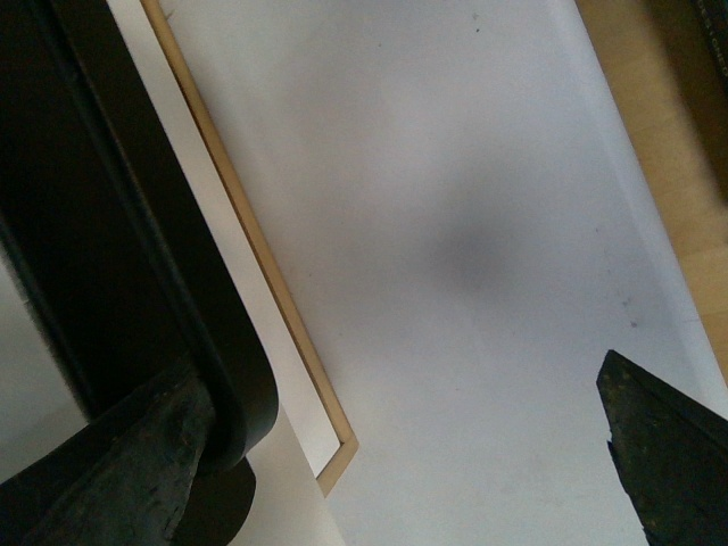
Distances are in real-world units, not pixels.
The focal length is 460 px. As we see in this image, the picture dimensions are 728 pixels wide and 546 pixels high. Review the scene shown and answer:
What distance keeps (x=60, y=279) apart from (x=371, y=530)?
1.049ft

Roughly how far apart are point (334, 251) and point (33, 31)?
206 mm

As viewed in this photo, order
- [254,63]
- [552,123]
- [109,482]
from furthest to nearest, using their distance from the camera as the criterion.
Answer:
1. [254,63]
2. [552,123]
3. [109,482]

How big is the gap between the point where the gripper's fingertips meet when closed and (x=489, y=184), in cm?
15.2

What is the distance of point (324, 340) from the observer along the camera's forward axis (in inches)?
11.99

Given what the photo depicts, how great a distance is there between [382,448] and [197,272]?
10.14 inches

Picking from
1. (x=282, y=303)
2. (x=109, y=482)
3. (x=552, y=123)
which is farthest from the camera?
(x=282, y=303)

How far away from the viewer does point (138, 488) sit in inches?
2.89

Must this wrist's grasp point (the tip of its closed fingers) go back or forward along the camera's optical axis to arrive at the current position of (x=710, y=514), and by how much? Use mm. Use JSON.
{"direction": "back", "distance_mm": 30}

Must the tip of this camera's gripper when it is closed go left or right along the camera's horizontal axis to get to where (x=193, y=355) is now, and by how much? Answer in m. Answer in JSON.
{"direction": "left", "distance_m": 0.041}

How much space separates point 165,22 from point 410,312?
0.23 metres

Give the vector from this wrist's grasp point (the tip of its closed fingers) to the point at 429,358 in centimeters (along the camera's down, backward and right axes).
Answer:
(2.6, -17.2, 3.1)

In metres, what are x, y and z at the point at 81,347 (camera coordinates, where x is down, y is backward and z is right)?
(0.014, -0.091, -0.057)

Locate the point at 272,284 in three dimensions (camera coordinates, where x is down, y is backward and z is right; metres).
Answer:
(0.003, -0.290, -0.058)

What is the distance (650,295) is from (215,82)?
0.27 metres

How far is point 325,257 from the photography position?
0.28 metres

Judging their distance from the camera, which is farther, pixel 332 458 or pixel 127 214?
pixel 332 458

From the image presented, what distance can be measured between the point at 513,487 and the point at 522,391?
0.07 metres

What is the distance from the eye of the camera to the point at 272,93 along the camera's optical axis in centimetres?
26.3

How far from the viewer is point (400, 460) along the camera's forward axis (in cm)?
30.7

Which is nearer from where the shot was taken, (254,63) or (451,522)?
(254,63)

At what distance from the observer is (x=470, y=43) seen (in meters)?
0.21

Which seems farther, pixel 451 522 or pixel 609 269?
pixel 451 522

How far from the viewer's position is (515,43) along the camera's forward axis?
202mm

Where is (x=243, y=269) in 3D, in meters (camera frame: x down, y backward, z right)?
(-0.006, -0.273, -0.072)

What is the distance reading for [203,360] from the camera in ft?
0.28

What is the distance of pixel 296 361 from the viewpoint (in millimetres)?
291
